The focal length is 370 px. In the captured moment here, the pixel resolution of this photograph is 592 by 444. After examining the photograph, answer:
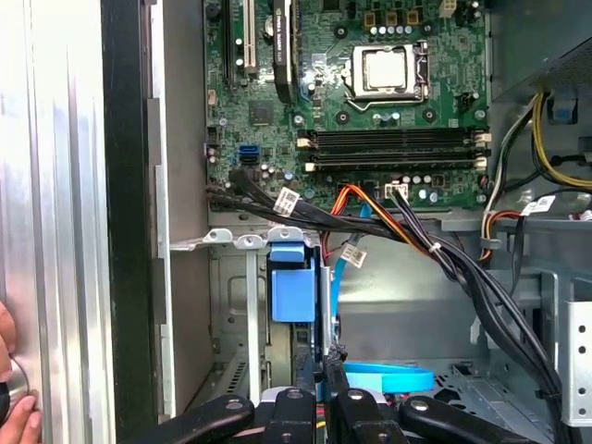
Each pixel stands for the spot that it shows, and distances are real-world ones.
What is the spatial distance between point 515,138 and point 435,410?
0.287 m

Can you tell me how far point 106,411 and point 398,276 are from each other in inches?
12.23

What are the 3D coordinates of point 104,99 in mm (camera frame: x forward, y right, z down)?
(166, -88, -58)

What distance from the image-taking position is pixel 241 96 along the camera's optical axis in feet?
1.056

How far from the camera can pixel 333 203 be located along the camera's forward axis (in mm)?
320

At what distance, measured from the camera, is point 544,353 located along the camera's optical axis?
0.213 metres

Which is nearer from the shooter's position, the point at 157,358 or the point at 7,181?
the point at 157,358

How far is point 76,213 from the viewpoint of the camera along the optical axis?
34.8 centimetres

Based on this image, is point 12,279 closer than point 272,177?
No

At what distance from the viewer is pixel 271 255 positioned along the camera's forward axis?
0.595 ft

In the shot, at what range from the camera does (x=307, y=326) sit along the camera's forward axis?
7.43 inches

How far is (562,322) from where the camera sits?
179 mm

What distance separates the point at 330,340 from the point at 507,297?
131mm

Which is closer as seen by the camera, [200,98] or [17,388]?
[200,98]

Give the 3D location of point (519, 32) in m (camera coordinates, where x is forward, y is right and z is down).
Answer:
(0.280, 0.173, -0.150)

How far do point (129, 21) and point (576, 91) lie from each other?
1.106 ft

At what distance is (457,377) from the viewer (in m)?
0.317

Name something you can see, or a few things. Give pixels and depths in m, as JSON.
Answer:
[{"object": "disk", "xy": [295, 291], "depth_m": 0.183}, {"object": "motherboard", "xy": [370, 120], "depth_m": 0.318}]
